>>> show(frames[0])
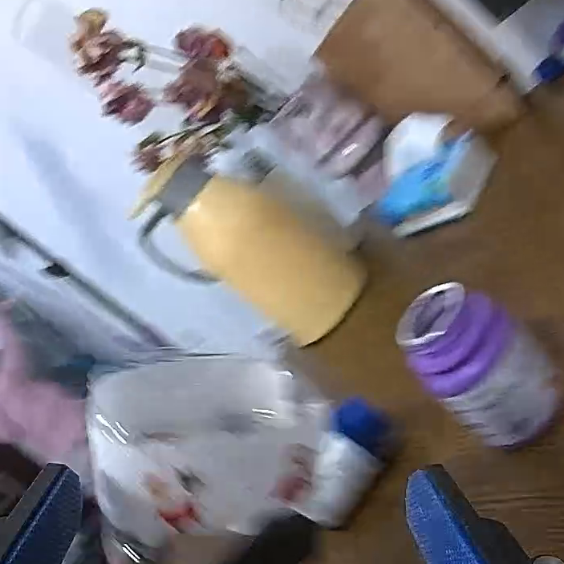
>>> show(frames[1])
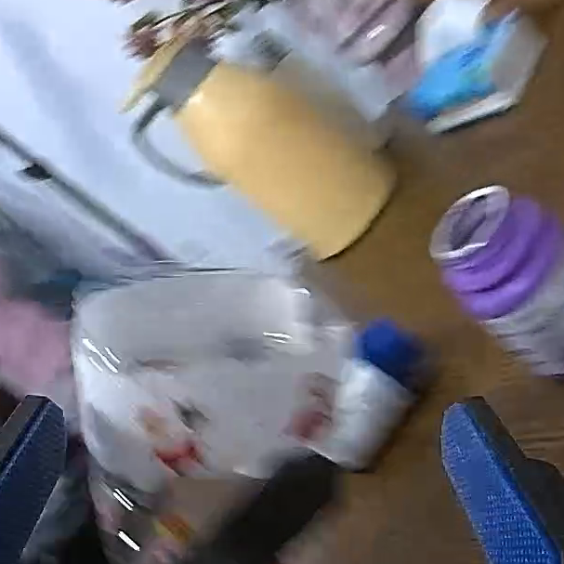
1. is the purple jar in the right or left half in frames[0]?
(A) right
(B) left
A
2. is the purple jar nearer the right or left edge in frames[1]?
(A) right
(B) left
A
